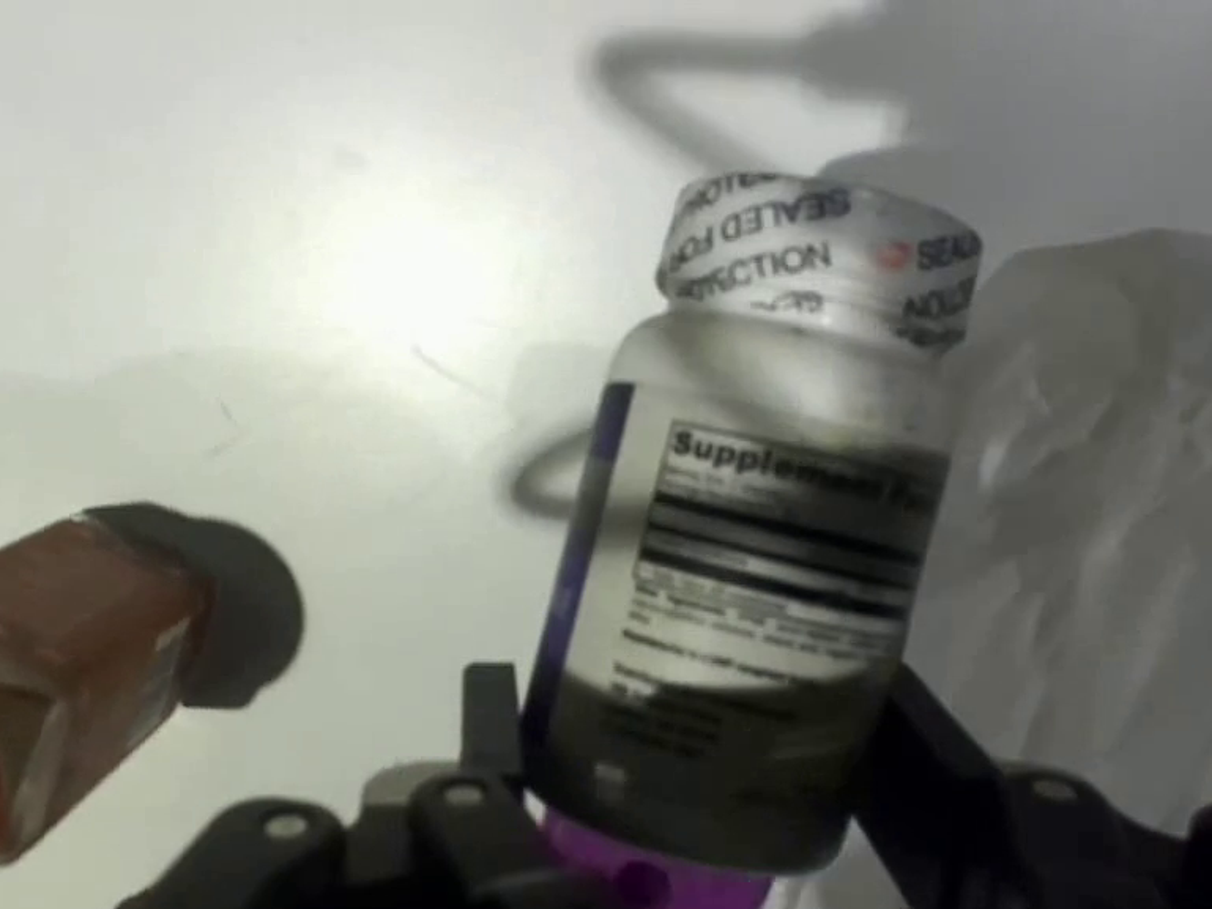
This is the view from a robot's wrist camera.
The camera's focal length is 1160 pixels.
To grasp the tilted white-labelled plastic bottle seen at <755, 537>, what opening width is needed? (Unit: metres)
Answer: 0.044 m
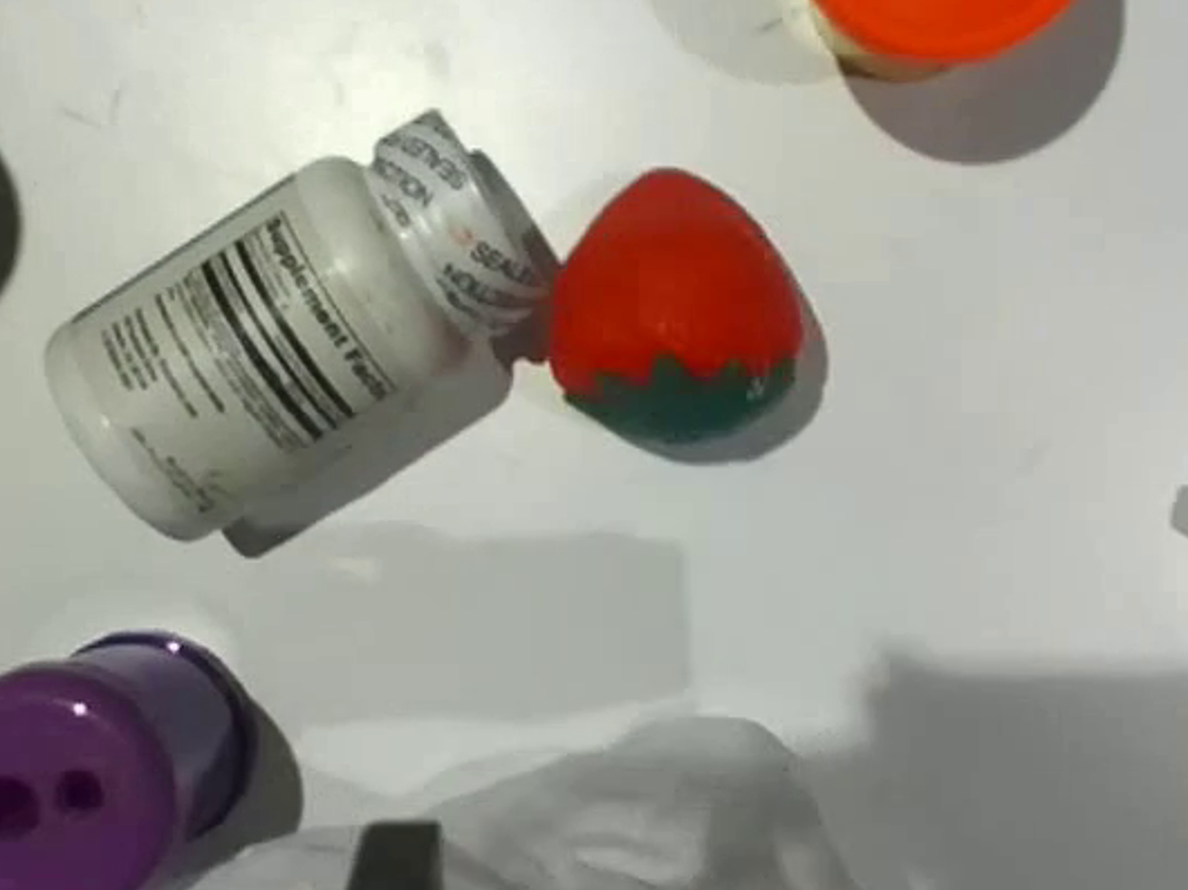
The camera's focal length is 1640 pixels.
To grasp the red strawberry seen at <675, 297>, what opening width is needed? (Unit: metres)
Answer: 0.045 m
